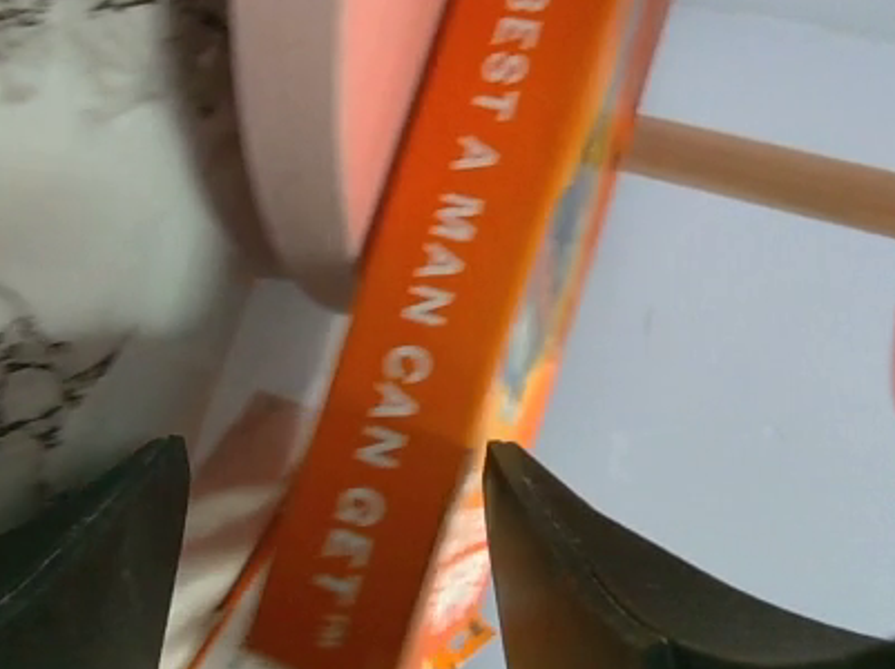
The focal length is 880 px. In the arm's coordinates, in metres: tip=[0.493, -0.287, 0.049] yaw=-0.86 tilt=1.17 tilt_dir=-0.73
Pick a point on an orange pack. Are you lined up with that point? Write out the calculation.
Orange pack: pixel (492, 212)
Where the gripper would land if lowered vertically: (334, 461)
Offset right in the image ≈ 0.029 m
Offset up in the image ≈ 0.037 m
Image right, in the arm's axes = (cos(yaw), sin(yaw)) = (cos(-0.86), sin(-0.86)) = (0.652, -0.758)
Image up, in the arm's axes = (-sin(yaw), cos(yaw)) = (0.758, 0.652)
Move = offset right × image right + offset up × image up = 0.029 × (0.652, -0.758) + 0.037 × (0.758, 0.652) = (0.047, 0.002) m
New position = tip + move = (0.493, -0.287) + (0.047, 0.002) = (0.540, -0.285) m
Length of the move = √(0.047² + 0.002²) = 0.047 m
Lined up (within 0.02 m)? 0.047 ≥ 0.02, so no
